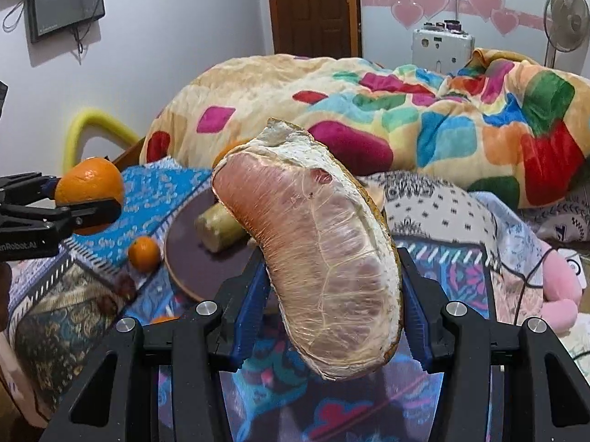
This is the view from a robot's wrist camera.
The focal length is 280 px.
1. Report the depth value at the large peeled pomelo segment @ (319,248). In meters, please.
0.096 m
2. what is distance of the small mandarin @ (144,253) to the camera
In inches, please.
8.1 in
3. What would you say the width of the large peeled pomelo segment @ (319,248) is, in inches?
1.8 in
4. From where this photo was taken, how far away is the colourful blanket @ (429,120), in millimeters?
516 mm
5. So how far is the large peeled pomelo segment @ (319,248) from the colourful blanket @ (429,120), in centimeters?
48.7 cm
